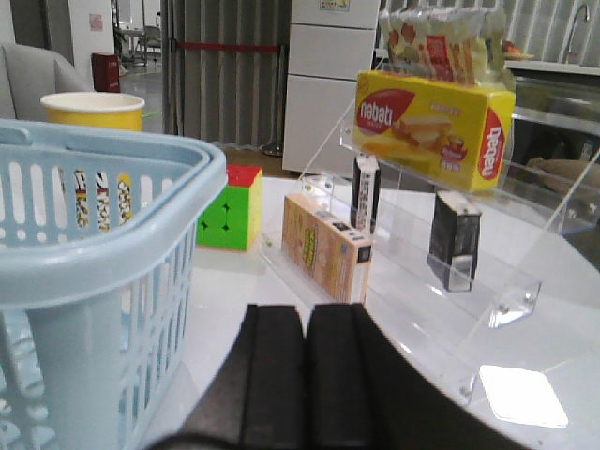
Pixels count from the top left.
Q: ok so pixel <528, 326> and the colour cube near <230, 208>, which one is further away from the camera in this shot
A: The colour cube near <230, 208>
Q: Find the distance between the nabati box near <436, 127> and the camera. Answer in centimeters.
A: 46.9 centimeters
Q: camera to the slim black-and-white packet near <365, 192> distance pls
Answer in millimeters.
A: 496 millimeters
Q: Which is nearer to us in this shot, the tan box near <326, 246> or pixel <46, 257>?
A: Pixel <46, 257>
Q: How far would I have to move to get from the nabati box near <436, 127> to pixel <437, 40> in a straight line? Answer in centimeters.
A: 10.2 centimeters
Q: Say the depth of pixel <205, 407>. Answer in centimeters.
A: 7.6 centimeters
